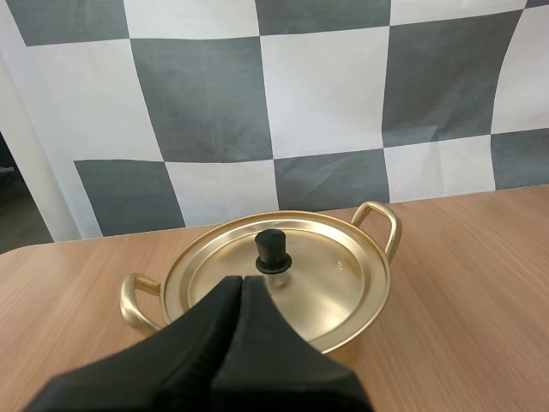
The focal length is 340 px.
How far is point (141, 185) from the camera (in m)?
0.50
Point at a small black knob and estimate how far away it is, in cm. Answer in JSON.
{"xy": [273, 261], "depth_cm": 24.4}
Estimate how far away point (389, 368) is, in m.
0.25
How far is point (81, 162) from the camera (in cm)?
49.2
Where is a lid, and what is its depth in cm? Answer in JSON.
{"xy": [324, 270], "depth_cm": 25.5}
